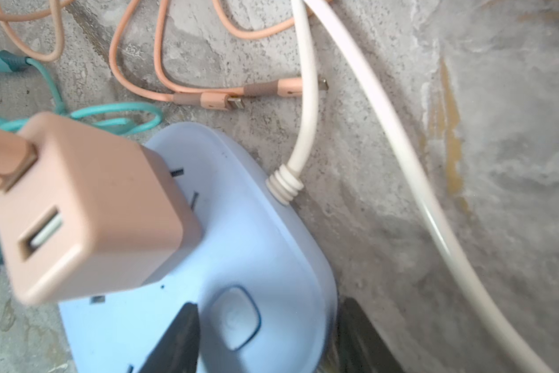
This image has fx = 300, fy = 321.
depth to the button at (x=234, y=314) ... 4 inches
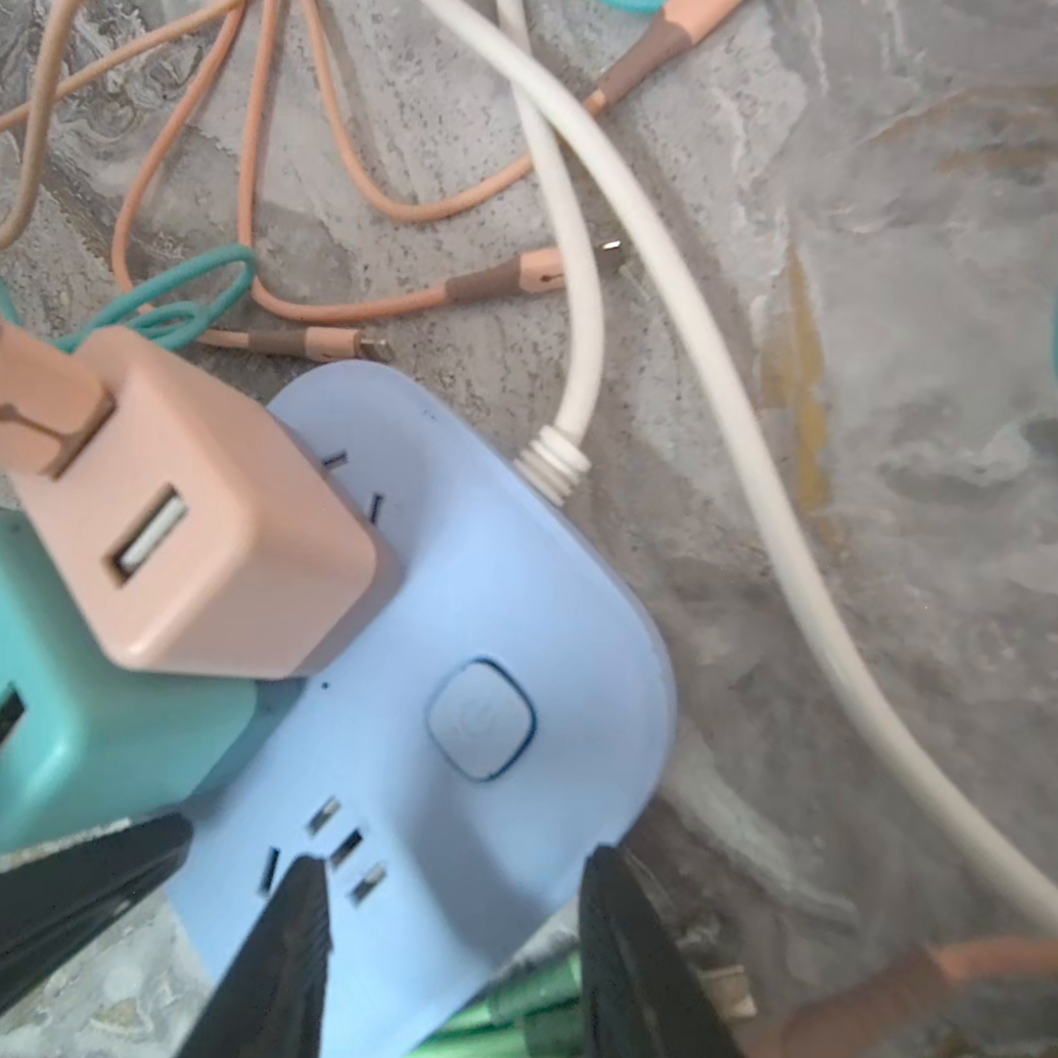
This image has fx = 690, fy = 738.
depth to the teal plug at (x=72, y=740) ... 3 inches
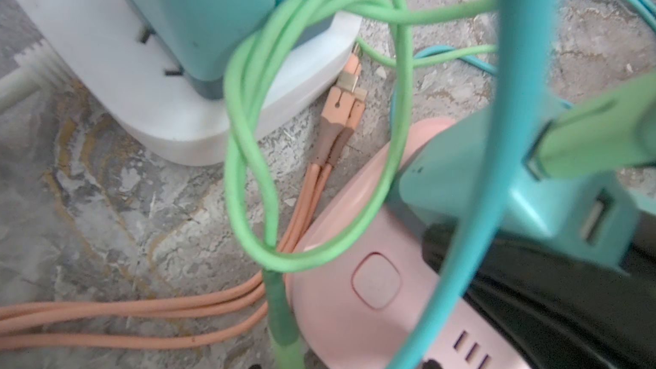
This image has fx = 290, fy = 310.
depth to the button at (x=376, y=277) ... 4 inches
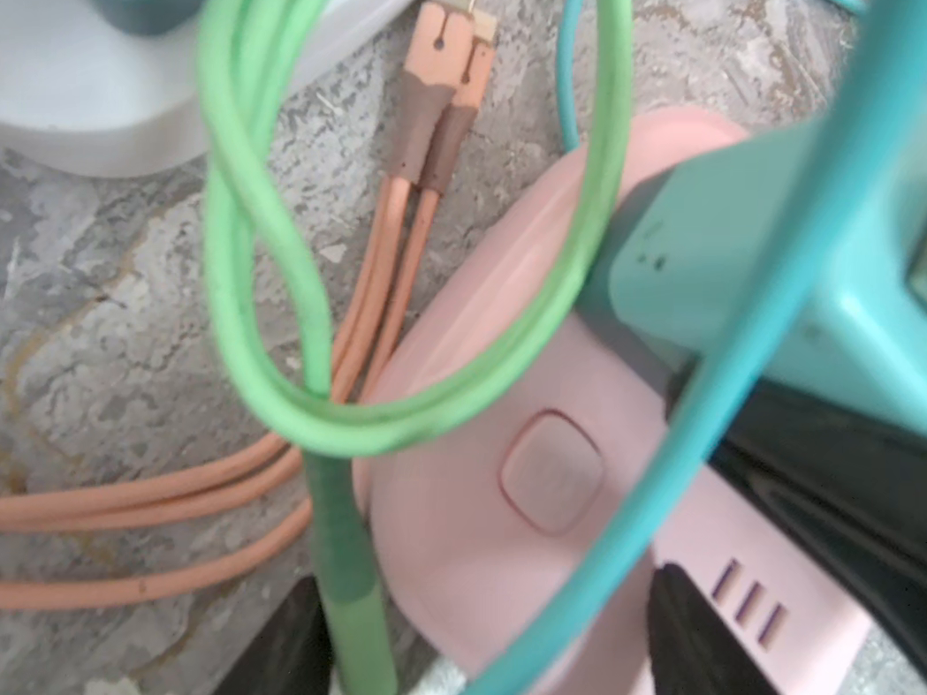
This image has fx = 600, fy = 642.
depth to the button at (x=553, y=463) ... 4 inches
